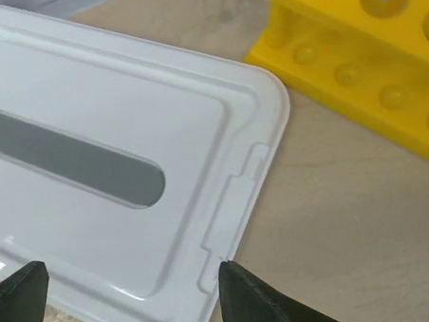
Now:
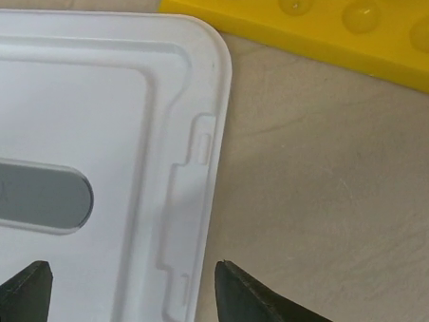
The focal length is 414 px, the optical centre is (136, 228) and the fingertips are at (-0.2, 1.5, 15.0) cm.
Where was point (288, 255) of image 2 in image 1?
[300, 260]
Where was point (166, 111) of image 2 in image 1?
[233, 135]
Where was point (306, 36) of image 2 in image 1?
[349, 102]
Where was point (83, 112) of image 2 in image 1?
[172, 123]
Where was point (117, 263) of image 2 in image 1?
[171, 238]
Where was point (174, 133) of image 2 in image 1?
[235, 152]
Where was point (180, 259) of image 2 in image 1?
[219, 245]
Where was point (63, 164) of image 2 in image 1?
[148, 158]
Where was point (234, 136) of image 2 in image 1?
[280, 164]
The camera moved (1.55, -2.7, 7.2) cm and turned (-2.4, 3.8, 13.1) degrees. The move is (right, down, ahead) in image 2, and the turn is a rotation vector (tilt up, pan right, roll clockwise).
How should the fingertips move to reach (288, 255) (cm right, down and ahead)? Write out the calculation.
Same point in image 1: (300, 260)
Lens distortion: small
Without the rotation = (300, 260) rotated by (2.4, -3.8, -13.1) degrees = (270, 208)
Shift in y = 208 - 255 = -47 px
Pixels from centre = 208 - 228 = -20 px
Depth = (focal length · move down - pixels from centre · move ahead) / shift = (414 · (-2.7) - (-20) · 7.2) / (-47) = (-1117.8 - (-144)) / (-47) = -973.8 / (-47) = 20.7 cm
Right of the camera = (x - centre x) · depth / focal length = (288 - 136) · 20.7 / 414 = 7.6 cm
Down from the camera = (y - centre y) · depth / focal length = (255 - 228) · 20.7 / 414 = 1.3 cm
From the fingertips = (right, down, depth) - fingertips = (7.6, 1.3, 20.7) - (-0.2, 1.5, 15.0) = (7.8, -0.2, 5.7) cm
If I closed now, would that point be between the fingertips? no
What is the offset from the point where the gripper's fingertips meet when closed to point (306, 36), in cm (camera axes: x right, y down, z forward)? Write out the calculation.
Same point in image 1: (349, 102)
Lens distortion: small
Without the rotation = (349, 102) rotated by (2.4, -3.8, -13.1) degrees = (284, 45)
Shift in x = 284 - 306 = -22 px
Pixels from centre = 284 - 136 = 148 px
Depth = (focal length · move right - pixels from centre · move ahead) / shift = (414 · 1.55 - 148 · 7.2) / (-22) = (641.7 - 1065.6) / (-22) = -423.9 / (-22) = 19.3 cm
Right of the camera = (x - centre x) · depth / focal length = (306 - 136) · 19.3 / 414 = 7.9 cm
Down from the camera = (y - centre y) · depth / focal length = (36 - 228) · 19.3 / 414 = -9.0 cm
From the fingertips = (right, down, depth) - fingertips = (7.9, -9.0, 19.3) - (-0.2, 1.5, 15.0) = (8.1, -10.5, 4.3) cm
If I closed now, would that point be between the fingertips? no
